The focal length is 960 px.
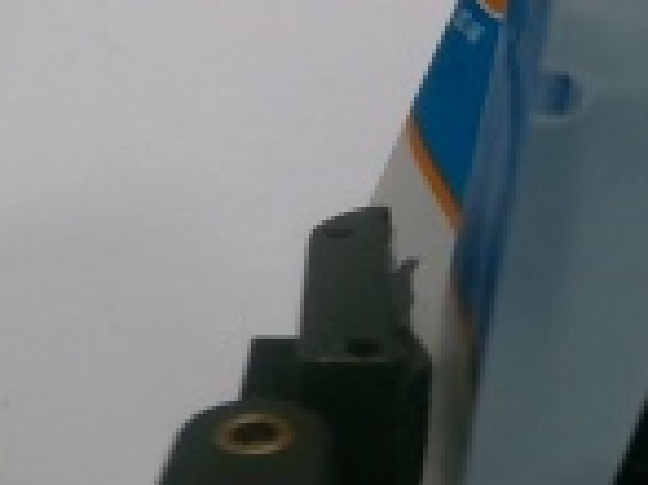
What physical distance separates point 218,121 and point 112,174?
44mm

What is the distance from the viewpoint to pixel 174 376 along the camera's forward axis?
0.239 meters

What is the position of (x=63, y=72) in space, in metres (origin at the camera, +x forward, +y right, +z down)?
(0.310, -0.081, -0.053)

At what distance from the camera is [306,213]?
11.55 inches

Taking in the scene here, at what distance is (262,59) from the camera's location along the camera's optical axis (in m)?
0.342

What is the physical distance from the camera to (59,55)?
1.035 ft

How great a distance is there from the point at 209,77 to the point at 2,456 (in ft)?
0.516

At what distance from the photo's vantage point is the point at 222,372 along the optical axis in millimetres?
243

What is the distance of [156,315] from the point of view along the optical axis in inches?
9.91

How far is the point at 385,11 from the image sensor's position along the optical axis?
0.384m

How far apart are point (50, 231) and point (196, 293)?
0.140 feet

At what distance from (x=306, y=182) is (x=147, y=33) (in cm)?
8.2

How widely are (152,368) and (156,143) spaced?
0.085m

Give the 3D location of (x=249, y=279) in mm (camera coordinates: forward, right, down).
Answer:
(268, -20, 11)

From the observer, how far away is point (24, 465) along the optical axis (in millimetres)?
213

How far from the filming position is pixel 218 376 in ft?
0.795

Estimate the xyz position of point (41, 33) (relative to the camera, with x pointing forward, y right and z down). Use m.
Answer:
(0.322, -0.091, -0.067)
